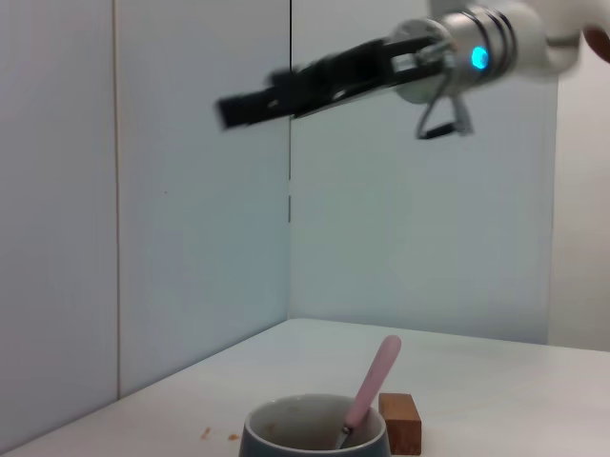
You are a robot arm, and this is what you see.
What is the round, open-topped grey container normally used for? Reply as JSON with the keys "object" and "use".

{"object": "cup or bowl", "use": "holding food, drink or small items"}

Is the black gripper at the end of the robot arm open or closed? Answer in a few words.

Can't tell; it's blurry.

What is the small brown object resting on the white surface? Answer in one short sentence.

It is a small brown block that looks like wood.

Find the distance between point (289, 171) and the camera. Answer in a sentence.

The camera sees point (289, 171) at a depth of 964 mm.

